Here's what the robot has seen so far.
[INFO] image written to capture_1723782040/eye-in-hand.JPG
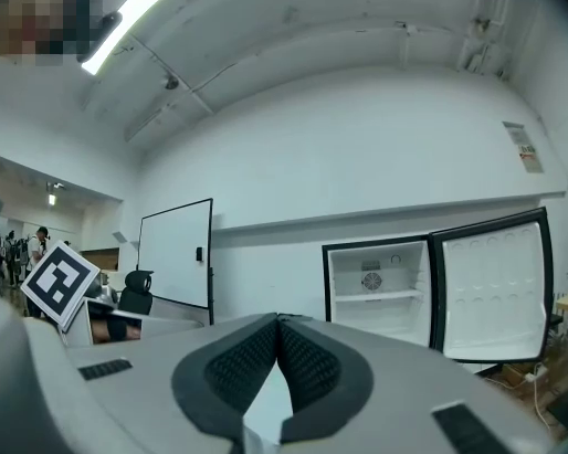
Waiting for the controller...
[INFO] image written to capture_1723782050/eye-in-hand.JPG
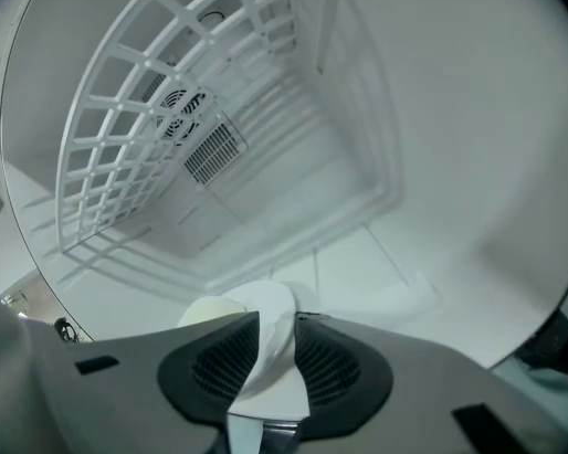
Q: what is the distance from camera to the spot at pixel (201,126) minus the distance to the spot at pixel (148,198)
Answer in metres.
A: -0.05 m.
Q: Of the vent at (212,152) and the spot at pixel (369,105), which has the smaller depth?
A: The spot at pixel (369,105).
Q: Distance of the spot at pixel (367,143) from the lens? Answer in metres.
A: 0.16 m.
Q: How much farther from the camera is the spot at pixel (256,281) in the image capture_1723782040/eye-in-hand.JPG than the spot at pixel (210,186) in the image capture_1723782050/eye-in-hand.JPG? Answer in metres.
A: 1.15 m.
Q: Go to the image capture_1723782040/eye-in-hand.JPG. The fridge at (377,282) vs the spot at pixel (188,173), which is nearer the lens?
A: The fridge at (377,282).
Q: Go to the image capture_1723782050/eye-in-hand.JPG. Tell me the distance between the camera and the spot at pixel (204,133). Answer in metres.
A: 0.20 m.
